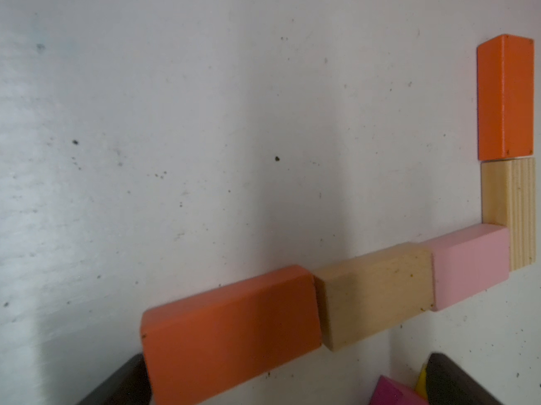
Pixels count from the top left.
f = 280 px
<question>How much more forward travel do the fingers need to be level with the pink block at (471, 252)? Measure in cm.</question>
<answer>6.1cm</answer>
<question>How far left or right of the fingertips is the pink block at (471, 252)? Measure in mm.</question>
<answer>97mm to the right</answer>
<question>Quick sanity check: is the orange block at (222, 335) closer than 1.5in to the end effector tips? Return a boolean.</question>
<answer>True</answer>
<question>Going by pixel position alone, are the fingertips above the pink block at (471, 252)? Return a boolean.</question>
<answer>False</answer>
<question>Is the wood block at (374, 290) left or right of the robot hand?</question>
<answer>Right</answer>
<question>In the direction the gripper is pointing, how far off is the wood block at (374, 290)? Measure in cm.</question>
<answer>3.3cm</answer>
